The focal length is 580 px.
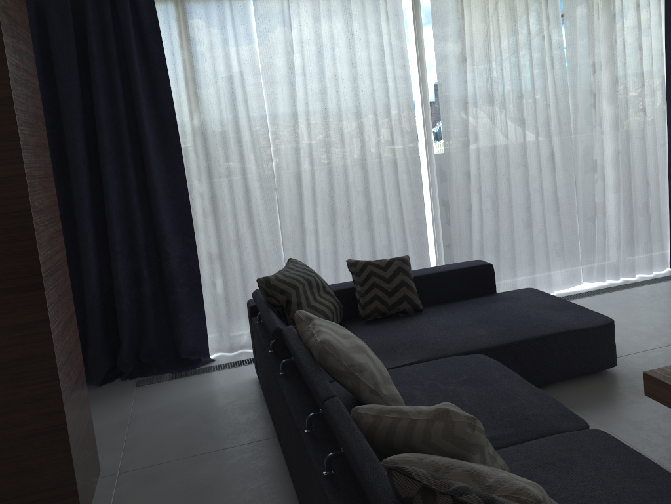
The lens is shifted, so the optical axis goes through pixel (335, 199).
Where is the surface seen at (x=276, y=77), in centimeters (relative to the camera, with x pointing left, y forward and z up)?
(41, 406, 86)

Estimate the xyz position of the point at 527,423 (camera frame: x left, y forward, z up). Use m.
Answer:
(-0.71, 2.14, -0.82)

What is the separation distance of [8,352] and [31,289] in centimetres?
25

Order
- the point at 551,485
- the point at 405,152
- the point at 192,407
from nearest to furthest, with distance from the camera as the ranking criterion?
the point at 551,485, the point at 192,407, the point at 405,152

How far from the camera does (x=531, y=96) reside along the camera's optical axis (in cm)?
450

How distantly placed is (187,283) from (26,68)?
76.0 inches

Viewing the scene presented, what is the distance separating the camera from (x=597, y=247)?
188 inches

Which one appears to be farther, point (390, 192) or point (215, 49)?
point (390, 192)

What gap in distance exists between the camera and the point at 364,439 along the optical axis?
1.57 metres

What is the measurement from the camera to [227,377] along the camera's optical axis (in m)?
3.69

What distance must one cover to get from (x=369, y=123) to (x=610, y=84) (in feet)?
6.69

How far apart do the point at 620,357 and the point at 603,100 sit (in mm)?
2274

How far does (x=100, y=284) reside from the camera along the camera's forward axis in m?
3.80

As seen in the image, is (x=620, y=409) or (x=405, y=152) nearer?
(x=620, y=409)

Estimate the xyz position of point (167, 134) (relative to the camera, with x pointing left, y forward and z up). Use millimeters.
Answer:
(1113, 3834, 437)

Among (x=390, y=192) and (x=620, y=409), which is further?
(x=390, y=192)

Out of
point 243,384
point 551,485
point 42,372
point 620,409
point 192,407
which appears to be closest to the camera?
point 551,485

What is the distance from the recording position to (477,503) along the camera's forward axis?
3.83ft

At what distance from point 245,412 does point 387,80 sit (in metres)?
2.44

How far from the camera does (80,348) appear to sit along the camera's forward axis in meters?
2.65

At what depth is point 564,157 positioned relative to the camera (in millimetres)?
4606

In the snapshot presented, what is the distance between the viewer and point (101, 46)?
12.1 ft

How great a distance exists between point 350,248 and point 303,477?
2.34 m
